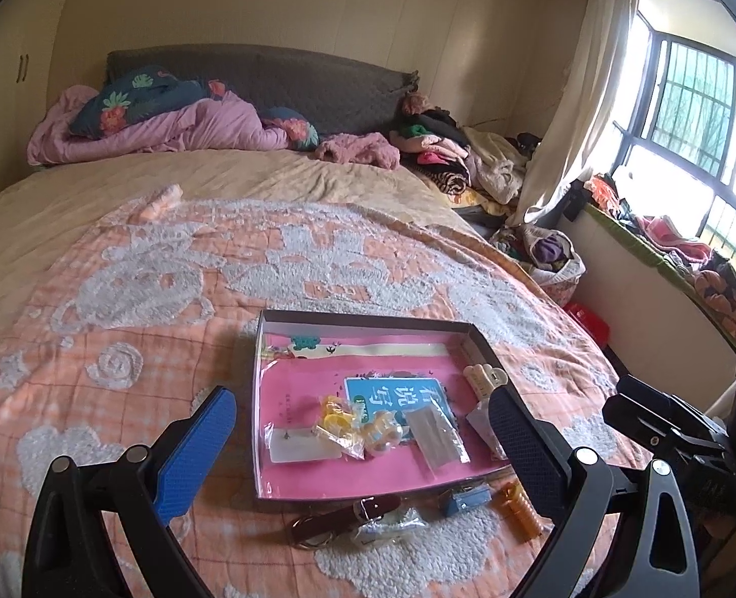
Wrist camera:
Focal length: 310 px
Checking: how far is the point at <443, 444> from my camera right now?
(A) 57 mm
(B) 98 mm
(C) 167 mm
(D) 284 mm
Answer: D
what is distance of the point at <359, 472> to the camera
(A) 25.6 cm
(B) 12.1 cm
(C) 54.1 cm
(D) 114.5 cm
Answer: A
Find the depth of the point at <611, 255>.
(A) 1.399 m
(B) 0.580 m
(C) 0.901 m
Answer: A
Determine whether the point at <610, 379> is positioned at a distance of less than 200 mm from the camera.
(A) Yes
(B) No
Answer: B
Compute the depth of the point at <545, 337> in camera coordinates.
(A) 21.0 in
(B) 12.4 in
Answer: A
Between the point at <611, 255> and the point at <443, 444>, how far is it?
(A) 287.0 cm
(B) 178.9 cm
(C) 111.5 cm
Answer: B
